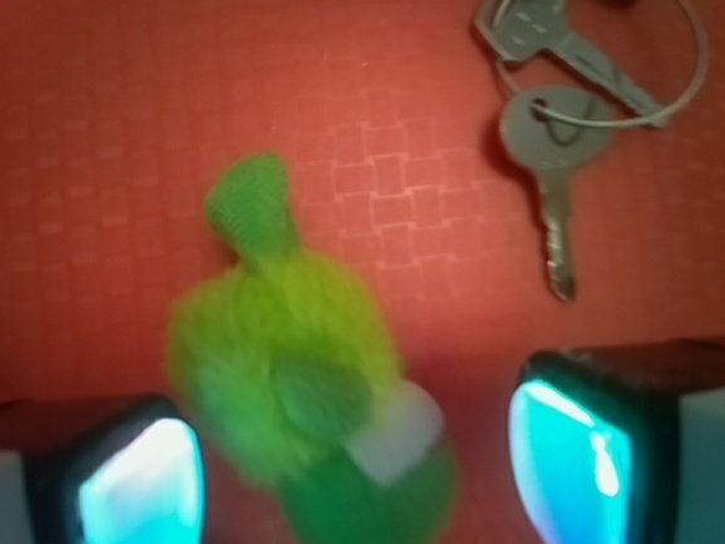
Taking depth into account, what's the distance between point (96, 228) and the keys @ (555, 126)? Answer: 4.5in.
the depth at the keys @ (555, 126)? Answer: 4.1in.
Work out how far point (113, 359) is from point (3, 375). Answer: 1.1in.
